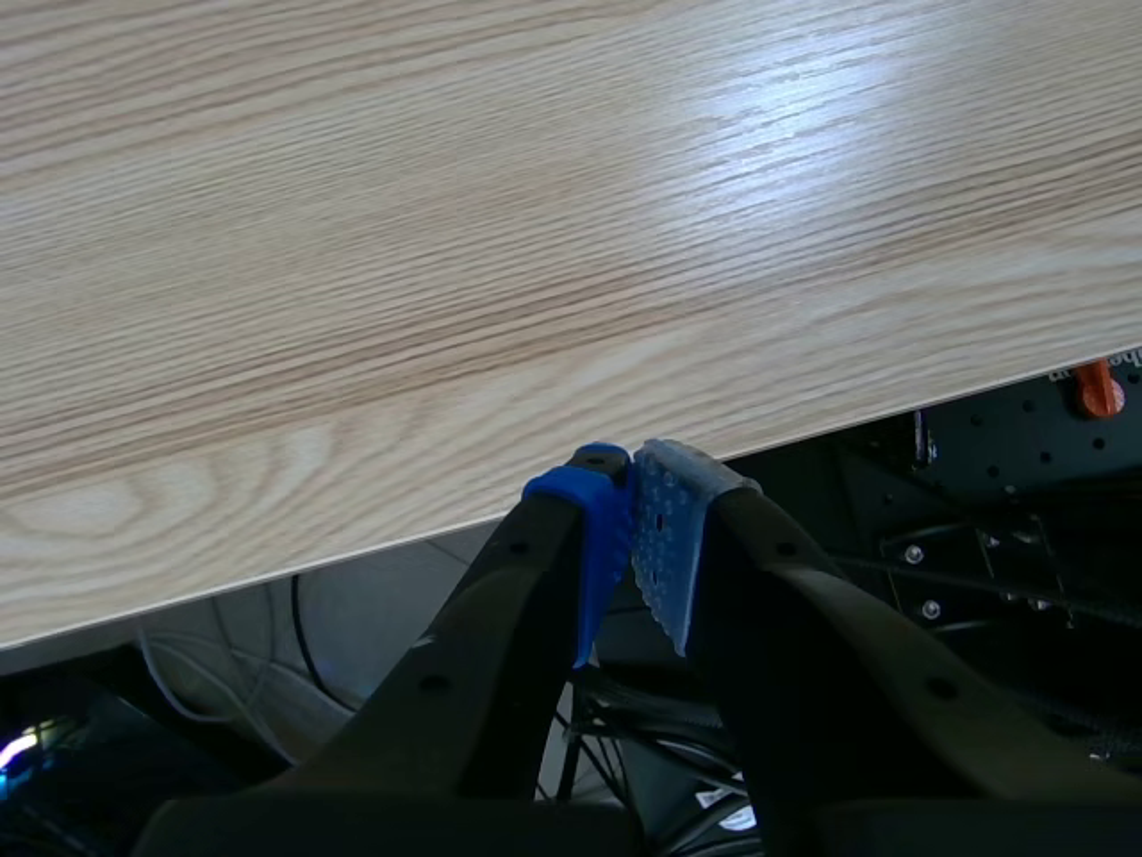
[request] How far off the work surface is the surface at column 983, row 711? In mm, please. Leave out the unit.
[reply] 110
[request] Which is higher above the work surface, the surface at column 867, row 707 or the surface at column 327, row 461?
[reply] surface at column 867, row 707
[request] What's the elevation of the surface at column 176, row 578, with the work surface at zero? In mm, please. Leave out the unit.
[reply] 0
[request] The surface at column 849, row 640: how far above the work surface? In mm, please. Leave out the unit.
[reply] 102
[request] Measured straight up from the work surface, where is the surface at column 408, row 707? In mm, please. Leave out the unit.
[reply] 111
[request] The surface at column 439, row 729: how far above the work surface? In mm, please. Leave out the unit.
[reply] 113
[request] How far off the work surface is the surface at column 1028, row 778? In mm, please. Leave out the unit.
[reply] 117
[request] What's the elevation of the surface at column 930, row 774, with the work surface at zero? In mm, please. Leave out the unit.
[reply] 113
